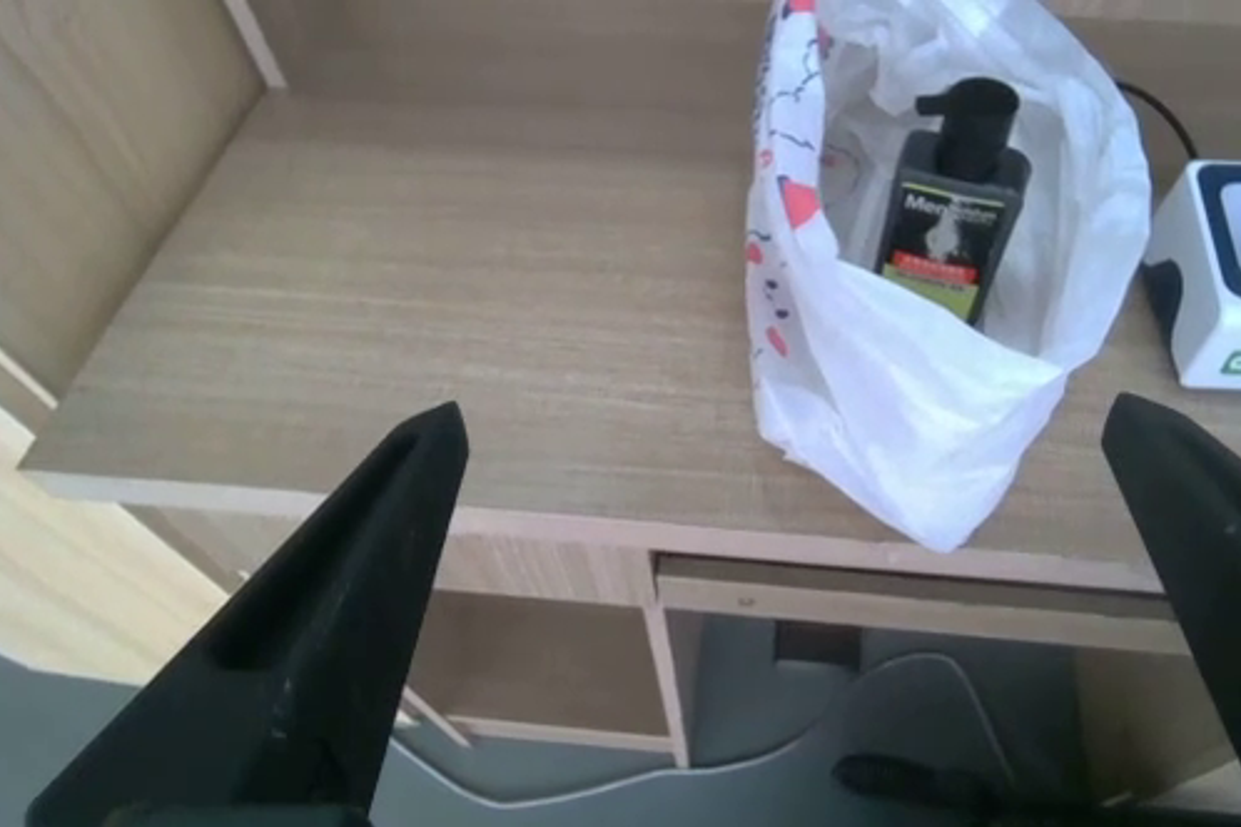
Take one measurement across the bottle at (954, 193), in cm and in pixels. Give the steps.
True span: about 5.7 cm
Opposite edges: (897, 176), (1017, 212)
Apparent span = sqrt((1017 - 897)^2 + (212 - 176)^2) = 125 px
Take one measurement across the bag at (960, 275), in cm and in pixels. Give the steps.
True span: about 18.8 cm
Opposite edges: (748, 275), (1132, 275)
Apparent span = 1132 - 748 = 384 px
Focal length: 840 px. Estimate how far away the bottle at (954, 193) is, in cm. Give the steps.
Distance from the camera = focal length * true span / apparent span = 840 * 5.7 / 125 = 38.3 cm
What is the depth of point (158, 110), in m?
0.503
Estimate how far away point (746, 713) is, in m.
1.033
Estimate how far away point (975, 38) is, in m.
0.489
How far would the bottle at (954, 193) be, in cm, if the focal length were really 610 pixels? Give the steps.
Distance from the camera = focal length * true span / apparent span = 610 * 5.7 / 125 = 27.8 cm
